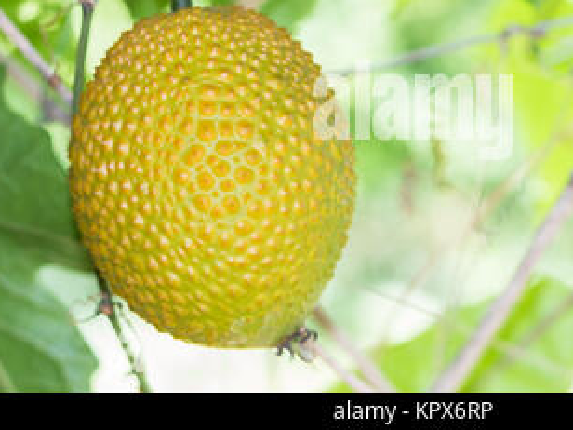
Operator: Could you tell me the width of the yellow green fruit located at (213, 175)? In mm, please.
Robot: 98 mm.
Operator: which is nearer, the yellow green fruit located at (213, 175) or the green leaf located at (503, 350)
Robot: The yellow green fruit.
